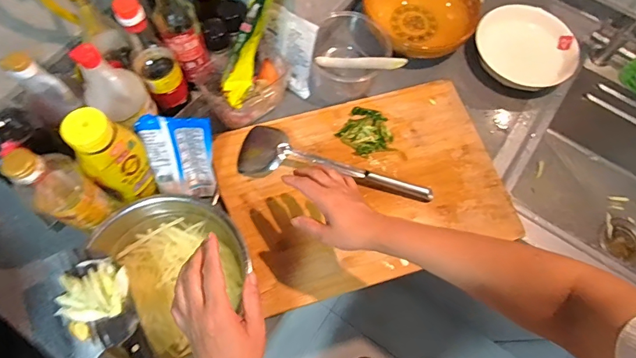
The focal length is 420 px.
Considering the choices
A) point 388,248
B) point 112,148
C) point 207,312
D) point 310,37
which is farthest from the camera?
point 310,37

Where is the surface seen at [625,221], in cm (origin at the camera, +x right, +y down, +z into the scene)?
(70.6, 9.8, 95.4)

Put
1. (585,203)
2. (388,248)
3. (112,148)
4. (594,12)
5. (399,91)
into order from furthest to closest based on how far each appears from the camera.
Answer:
(585,203)
(594,12)
(399,91)
(112,148)
(388,248)

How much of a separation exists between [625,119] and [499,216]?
0.441m

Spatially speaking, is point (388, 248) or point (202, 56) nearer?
point (388, 248)

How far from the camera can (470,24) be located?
862 millimetres

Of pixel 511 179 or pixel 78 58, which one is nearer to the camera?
pixel 78 58

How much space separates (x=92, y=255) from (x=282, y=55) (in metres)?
0.436

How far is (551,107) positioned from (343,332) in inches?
36.86

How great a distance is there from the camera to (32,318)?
2.076 feet

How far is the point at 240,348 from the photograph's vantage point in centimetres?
41.8

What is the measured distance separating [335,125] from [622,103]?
61.6 cm

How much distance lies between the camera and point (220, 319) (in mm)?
419

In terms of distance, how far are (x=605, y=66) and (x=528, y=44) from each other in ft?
0.568

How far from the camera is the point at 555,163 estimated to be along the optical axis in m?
0.998

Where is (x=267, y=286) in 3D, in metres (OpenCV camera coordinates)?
(-0.079, 0.167, 0.648)

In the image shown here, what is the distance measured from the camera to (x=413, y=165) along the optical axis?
74.2cm

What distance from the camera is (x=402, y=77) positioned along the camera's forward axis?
2.766ft

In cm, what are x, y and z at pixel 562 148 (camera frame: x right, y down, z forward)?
(60.7, -7.4, 103.1)

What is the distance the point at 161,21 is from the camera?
2.207ft

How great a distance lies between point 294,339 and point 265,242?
83.5 cm

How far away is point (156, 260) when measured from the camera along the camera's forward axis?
62.1cm

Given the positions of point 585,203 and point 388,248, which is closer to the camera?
point 388,248
